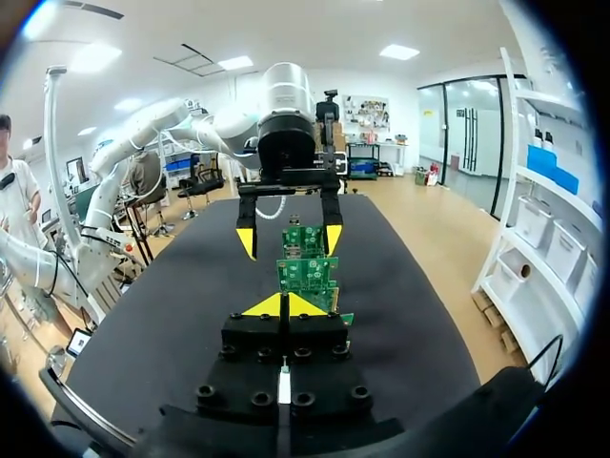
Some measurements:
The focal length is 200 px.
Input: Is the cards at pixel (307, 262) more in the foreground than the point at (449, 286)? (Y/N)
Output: Y.
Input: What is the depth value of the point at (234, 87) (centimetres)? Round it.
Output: 366 centimetres.
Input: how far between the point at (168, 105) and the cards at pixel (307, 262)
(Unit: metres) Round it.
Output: 0.70 metres.
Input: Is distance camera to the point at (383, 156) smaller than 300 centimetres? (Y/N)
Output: N.
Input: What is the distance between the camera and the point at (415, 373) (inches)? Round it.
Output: 7 inches.
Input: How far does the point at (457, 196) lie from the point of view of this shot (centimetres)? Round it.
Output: 279 centimetres.
